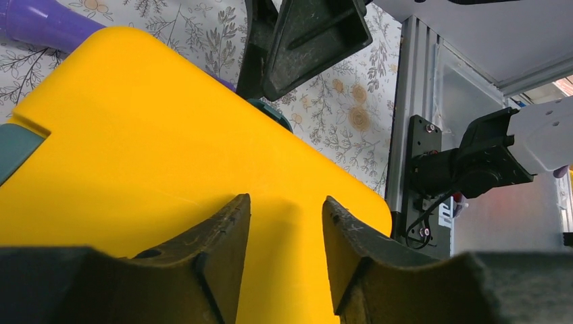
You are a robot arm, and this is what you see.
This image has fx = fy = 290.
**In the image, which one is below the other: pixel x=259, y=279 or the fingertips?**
pixel x=259, y=279

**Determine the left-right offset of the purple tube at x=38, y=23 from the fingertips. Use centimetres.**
19.3 cm left

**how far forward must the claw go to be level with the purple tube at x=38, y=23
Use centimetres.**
14.8 cm

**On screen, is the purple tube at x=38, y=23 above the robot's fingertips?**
yes

